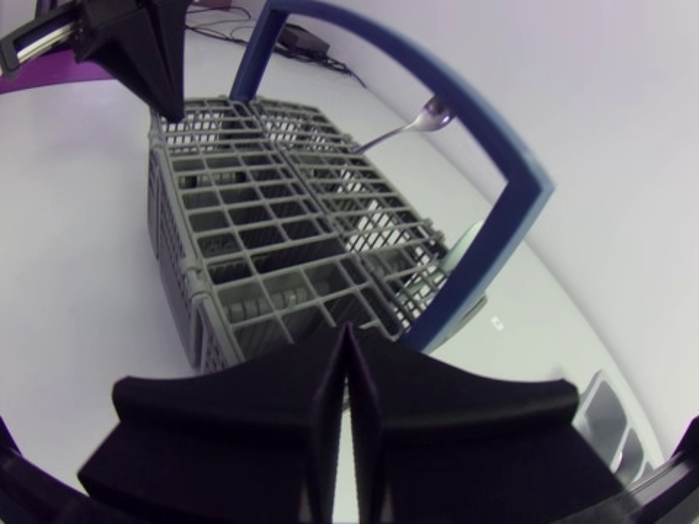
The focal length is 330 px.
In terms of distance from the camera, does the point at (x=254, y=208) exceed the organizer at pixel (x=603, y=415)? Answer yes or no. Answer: No
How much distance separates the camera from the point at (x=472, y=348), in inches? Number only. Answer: 12.9
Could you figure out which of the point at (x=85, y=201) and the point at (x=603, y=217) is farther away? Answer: point at (x=603, y=217)
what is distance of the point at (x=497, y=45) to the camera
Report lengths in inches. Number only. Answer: 20.4
